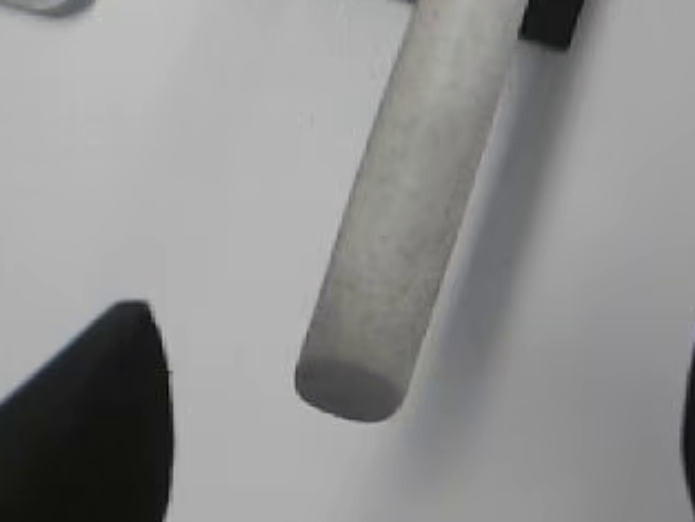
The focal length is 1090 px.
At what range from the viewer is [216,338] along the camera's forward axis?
333 mm

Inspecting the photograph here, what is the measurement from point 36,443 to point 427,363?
24.7 cm

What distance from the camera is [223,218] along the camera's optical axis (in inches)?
12.93

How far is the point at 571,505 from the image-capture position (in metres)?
0.339

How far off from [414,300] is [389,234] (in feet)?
0.042

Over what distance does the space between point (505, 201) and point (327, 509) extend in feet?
0.353

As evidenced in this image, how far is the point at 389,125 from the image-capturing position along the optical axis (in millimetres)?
181

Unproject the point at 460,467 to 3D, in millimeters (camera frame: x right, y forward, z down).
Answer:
(35, 338, 63)

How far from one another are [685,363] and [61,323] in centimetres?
18.7

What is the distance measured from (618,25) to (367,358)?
7.07 inches

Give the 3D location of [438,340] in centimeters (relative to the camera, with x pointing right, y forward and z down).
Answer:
(2.8, 33.2, 2.4)

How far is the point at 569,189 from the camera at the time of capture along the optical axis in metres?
0.325

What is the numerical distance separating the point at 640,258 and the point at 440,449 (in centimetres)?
8.4

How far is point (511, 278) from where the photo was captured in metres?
0.329

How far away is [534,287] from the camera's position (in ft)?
1.081

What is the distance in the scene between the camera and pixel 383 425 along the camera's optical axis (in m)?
0.336

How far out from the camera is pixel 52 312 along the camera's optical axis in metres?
0.333

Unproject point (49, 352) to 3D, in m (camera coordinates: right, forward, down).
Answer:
(-0.087, 0.334, 0.026)
